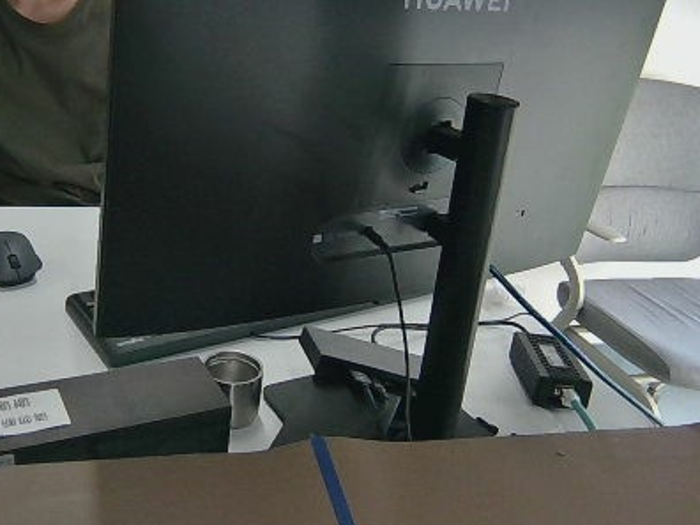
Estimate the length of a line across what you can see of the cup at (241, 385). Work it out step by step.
True span ~ 6.6 cm
Opposite edges: (228, 352), (254, 418)
Span in the image = sqrt((254 - 228)**2 + (418 - 352)**2) = 71 px
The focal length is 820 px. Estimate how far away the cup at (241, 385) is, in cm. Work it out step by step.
Distance from the camera = focal length * true span / span in the image = 820 * 6.6 / 71 = 76.2 cm
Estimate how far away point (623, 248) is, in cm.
191.1
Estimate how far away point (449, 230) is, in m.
0.63
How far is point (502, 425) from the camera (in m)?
0.79
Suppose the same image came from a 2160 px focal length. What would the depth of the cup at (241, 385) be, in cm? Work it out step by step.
Distance from the camera = focal length * true span / span in the image = 2160 * 6.6 / 71 = 200.8 cm
